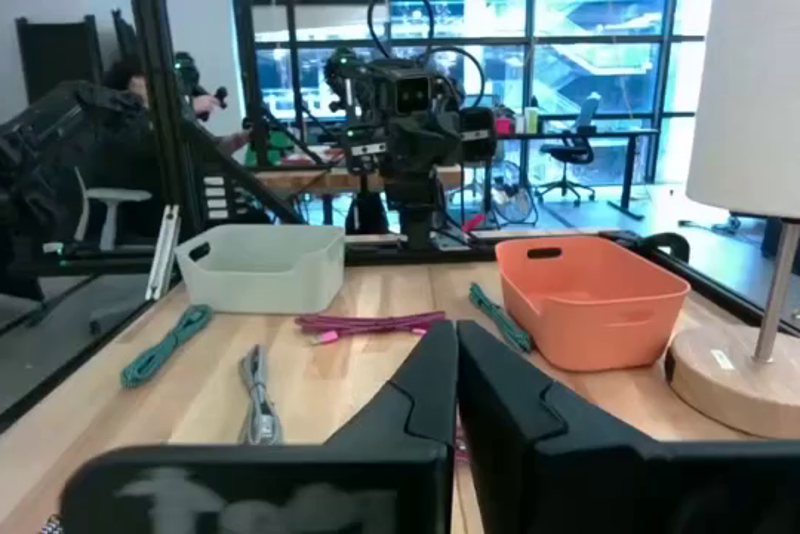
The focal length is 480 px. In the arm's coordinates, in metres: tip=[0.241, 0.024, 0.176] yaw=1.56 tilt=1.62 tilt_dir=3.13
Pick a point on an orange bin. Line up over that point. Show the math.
Orange bin: pixel (620, 318)
Where the gripper would land: below the image
Offset right in the image: about 0.160 m
Offset up in the image: about 0.295 m
Image right, in the arm's axes = (cos(yaw), sin(yaw)) = (cos(1.56), sin(1.56)) = (0.011, 1.000)
Image up, in the arm's axes = (-sin(yaw), cos(yaw)) = (-1.000, 0.011)
Move = offset right * image right + offset up * image up = 0.160 * (0.011, 1.000) + 0.295 * (-1.000, 0.011) = (-0.293, 0.163) m
Goal = tip + move = (0.241, 0.024) + (-0.293, 0.163) = (-0.052, 0.187) m
Length of the move = sqrt((-0.293)^2 + 0.163^2) = 0.335 m
Lined up before the move (within 0.02 m)? 0.335 >= 0.02, so no
